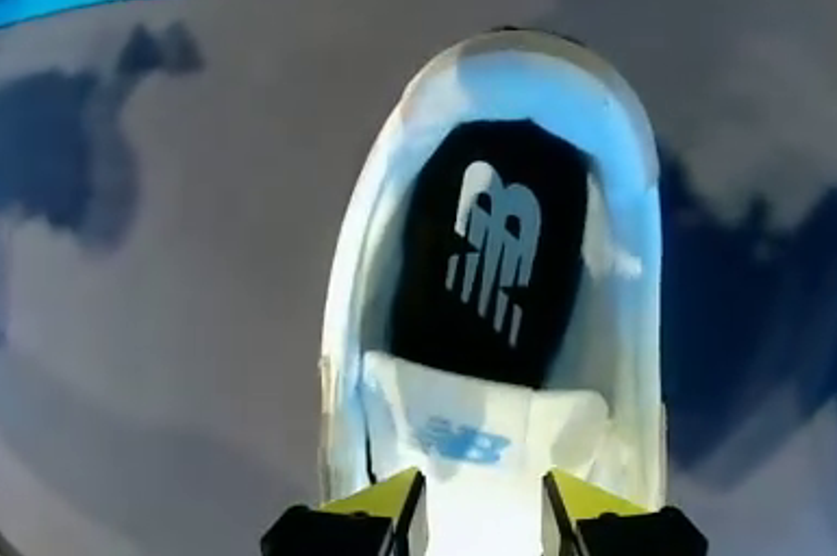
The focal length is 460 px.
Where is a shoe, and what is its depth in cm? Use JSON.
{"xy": [492, 296], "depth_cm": 15.6}
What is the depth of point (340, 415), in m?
0.113
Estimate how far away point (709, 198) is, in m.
0.189
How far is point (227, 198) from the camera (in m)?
0.187
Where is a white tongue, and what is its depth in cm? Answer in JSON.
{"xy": [483, 441], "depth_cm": 11.1}
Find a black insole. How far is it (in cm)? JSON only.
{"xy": [496, 209], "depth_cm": 15.0}
